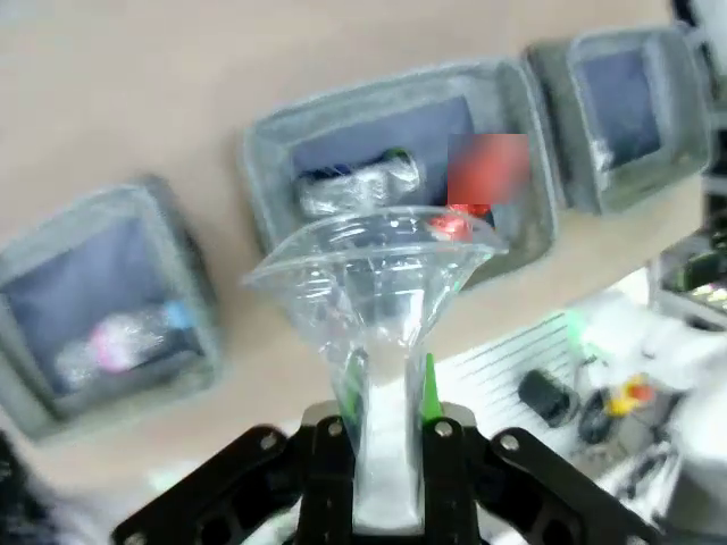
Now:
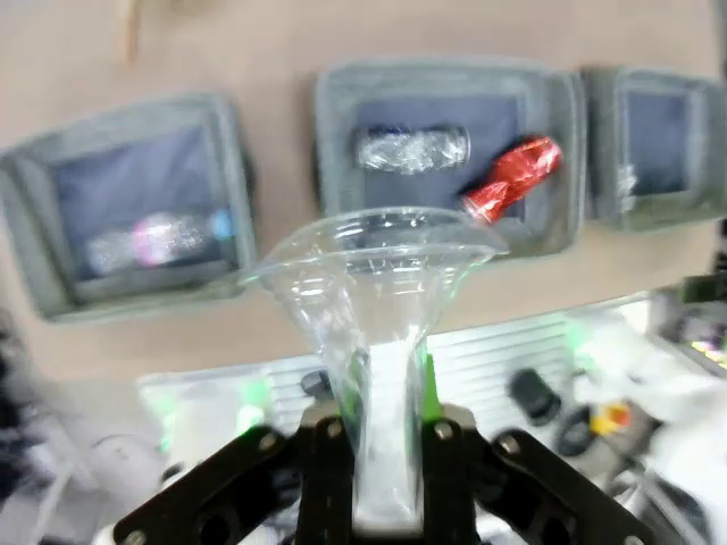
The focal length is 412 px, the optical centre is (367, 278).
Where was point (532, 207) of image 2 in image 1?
[501, 214]
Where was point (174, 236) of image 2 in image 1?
[135, 336]
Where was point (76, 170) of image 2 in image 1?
[26, 287]
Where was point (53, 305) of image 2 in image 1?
[39, 427]
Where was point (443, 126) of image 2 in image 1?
[390, 154]
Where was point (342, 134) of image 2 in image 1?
[282, 188]
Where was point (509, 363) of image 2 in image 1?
[514, 370]
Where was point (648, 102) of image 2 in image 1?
[603, 68]
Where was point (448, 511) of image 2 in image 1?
on the gripper
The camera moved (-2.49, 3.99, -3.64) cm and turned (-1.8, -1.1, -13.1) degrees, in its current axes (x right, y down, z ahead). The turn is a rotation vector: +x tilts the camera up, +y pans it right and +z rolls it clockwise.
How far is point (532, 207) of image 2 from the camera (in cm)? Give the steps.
Match in image 1: (501, 214)
Lens distortion: too large to triangulate
Estimated depth: about 49.5 cm
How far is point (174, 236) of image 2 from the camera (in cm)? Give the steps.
Match in image 1: (135, 336)
Lens distortion: too large to triangulate
Estimated depth: about 40.2 cm
